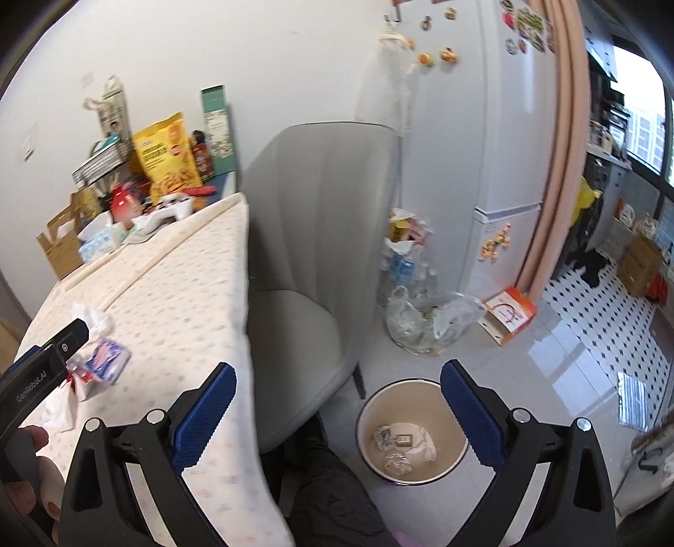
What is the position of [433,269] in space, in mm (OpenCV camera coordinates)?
(447, -89, 1144)

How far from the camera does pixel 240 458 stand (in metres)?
0.174

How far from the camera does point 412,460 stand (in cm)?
56.8

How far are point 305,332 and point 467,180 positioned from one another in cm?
73.0

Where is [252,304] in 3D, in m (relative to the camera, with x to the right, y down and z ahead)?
(-0.248, 0.047, 0.730)

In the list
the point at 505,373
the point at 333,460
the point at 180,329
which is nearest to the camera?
the point at 180,329

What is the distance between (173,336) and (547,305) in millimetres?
1677

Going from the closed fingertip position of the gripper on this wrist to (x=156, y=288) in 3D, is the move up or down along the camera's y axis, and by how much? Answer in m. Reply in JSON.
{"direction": "up", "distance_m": 0.038}

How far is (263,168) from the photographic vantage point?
616 mm

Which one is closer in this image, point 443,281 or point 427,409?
point 427,409

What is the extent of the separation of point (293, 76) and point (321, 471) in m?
1.228

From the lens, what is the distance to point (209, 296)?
0.322m

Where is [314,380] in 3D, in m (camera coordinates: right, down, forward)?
(-0.049, 0.202, 0.542)

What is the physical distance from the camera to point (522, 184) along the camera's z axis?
2.369 feet

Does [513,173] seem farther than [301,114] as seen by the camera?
No

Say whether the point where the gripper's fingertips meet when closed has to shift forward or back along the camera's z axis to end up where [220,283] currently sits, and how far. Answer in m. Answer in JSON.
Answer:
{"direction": "forward", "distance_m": 0.212}

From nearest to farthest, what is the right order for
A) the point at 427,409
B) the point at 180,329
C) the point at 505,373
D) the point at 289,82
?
the point at 180,329 < the point at 427,409 < the point at 289,82 < the point at 505,373

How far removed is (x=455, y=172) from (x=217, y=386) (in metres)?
0.970

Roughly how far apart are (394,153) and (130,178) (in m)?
0.984

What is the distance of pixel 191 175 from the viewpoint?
70.8 cm

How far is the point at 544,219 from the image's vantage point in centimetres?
85.2

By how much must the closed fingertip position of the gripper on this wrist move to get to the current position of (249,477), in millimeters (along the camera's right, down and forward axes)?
(-75, 123, 37)

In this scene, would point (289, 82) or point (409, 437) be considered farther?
point (289, 82)

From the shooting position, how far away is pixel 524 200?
777mm

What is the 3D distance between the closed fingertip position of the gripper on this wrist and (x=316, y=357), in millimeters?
474

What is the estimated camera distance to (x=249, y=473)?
16.9 cm

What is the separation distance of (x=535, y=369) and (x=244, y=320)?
1.216m
